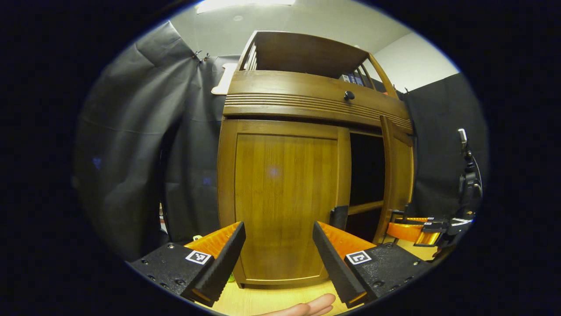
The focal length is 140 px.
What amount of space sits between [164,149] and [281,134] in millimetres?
538

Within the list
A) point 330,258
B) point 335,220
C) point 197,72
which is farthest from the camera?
point 197,72

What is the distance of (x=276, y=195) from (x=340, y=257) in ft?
0.594

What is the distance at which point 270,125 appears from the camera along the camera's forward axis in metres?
0.249

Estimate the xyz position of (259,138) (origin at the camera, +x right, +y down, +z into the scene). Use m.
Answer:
(-0.037, -0.045, 0.246)

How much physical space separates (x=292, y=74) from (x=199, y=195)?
63.9 centimetres

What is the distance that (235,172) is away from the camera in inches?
9.29

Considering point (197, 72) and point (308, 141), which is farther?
point (197, 72)

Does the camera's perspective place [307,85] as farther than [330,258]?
Yes

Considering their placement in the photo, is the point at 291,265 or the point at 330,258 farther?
the point at 291,265

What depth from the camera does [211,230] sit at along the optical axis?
0.543m

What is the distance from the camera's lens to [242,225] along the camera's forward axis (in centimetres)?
13.5

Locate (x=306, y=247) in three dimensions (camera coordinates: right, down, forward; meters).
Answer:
(0.055, 0.208, 0.238)

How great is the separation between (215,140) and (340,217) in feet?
1.987

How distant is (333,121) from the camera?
0.263 meters

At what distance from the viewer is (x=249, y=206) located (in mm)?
234

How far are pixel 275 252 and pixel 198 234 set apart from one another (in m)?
0.522

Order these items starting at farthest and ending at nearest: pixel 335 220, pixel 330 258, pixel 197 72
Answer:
pixel 197 72
pixel 335 220
pixel 330 258

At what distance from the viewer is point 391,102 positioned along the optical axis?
0.286 meters

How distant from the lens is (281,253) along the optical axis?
0.233 m

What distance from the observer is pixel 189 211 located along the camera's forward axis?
0.517 metres

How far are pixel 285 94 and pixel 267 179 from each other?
0.632 ft

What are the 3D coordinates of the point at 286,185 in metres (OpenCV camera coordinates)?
(0.011, 0.051, 0.245)
